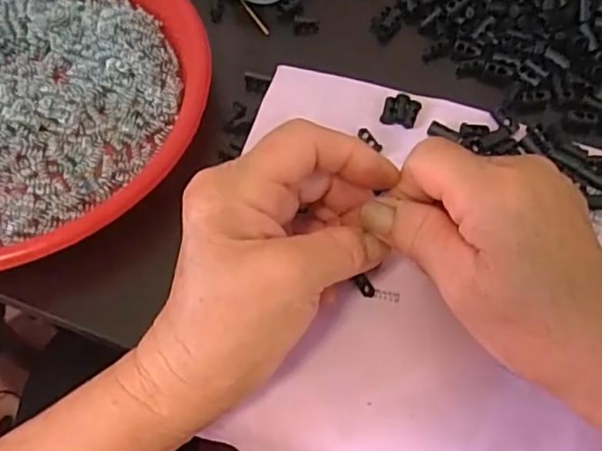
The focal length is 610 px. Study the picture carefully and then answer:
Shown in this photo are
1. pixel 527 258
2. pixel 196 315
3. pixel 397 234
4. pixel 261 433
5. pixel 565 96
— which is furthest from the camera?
pixel 565 96

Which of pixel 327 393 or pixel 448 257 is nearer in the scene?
pixel 448 257

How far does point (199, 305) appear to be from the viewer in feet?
0.753

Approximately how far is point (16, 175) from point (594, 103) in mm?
335

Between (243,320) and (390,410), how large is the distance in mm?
96

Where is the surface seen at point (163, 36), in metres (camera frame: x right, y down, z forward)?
(-0.083, -0.116, 0.382)

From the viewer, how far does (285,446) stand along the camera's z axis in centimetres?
27.9

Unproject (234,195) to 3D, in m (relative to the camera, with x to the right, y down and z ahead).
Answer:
(-0.024, -0.011, 0.227)

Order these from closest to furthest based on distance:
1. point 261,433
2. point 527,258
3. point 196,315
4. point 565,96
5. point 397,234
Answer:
point 527,258
point 196,315
point 397,234
point 261,433
point 565,96

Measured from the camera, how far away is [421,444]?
0.268 meters

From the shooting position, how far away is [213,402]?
23.5cm

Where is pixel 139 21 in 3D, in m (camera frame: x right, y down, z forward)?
(-0.098, -0.124, 0.382)

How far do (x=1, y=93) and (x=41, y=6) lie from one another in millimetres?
64

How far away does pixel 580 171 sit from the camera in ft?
1.100

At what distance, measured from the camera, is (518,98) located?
14.43 inches

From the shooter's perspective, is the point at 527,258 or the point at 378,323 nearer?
the point at 527,258

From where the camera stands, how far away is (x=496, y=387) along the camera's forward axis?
0.901ft

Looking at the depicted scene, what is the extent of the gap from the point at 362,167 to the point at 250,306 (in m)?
0.079

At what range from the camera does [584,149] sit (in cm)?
34.0

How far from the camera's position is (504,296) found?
0.212 meters

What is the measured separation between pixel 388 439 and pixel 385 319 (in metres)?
0.058

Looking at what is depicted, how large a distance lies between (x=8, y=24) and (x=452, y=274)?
0.306 m

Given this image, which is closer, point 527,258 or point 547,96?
point 527,258
